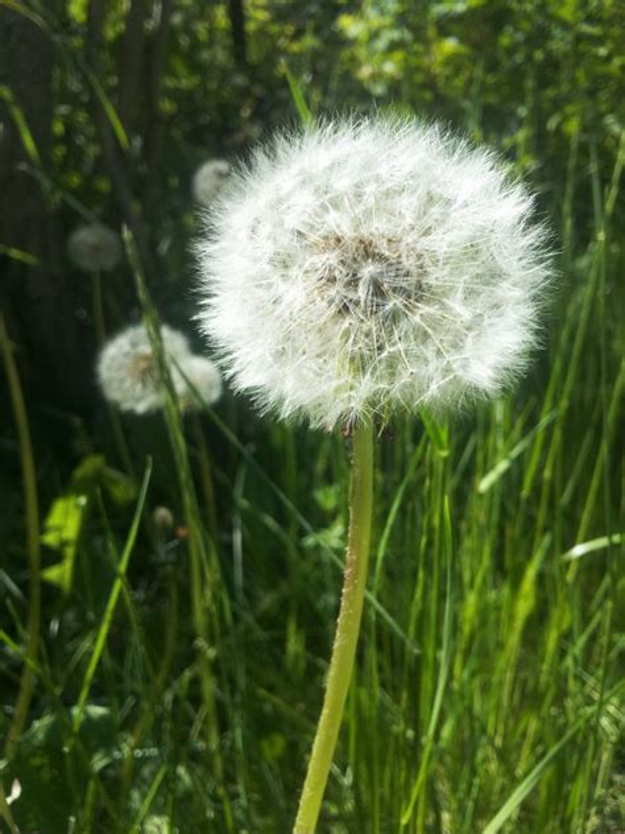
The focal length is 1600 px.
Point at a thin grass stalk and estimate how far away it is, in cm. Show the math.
Location: (197, 540)
Endpoints: (128, 234), (228, 825)
Span in the image = sqrt((228 - 128)^2 + (825 - 234)^2) = 599 px
Real span ≈ 20.4 cm
Depth = focal length * real span / span in the image = 1600 * 20.4 / 599 = 54.5 cm
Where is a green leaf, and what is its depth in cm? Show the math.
Location: (63, 537)
Endpoints: (57, 585), (70, 492)
Span in the image = sqrt((70 - 57)^2 + (585 - 492)^2) = 94 px
Real span ≈ 3.9 cm
Depth = focal length * real span / span in the image = 1600 * 3.9 / 94 = 66.4 cm
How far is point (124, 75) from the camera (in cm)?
87.0
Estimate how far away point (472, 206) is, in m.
0.47
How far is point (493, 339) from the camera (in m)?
0.46
